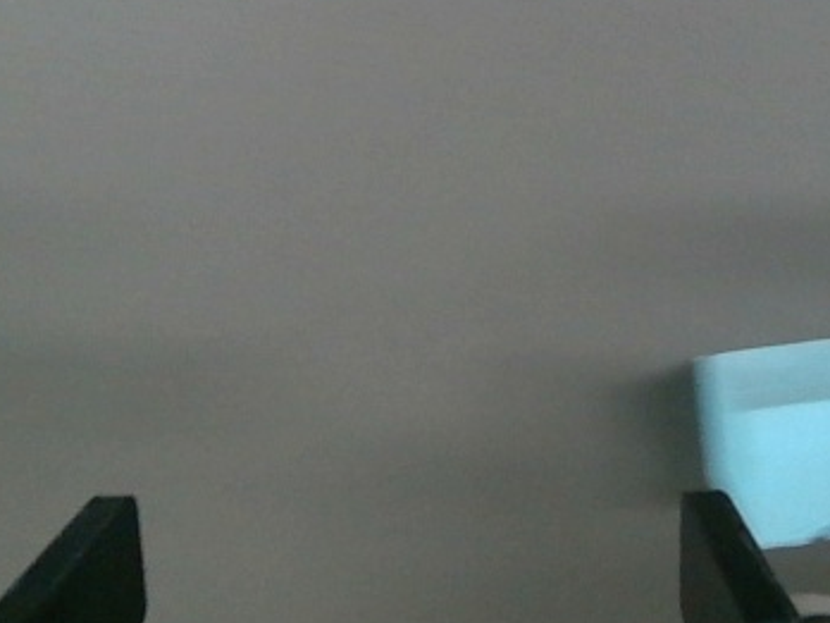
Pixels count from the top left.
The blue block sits 355 millimetres from the camera.
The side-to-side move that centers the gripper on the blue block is 137 millimetres right.
